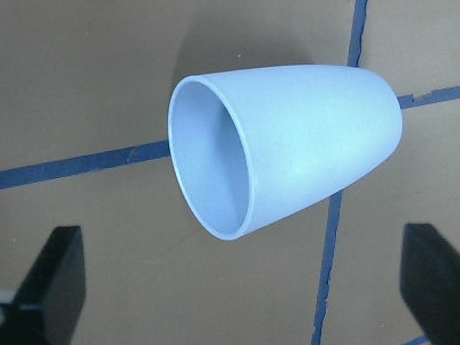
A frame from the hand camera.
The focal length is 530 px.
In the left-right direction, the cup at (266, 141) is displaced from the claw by 1.3 centimeters right.
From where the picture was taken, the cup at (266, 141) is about 22.2 centimeters away.
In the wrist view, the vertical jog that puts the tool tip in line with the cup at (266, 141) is 1.1 centimeters up.
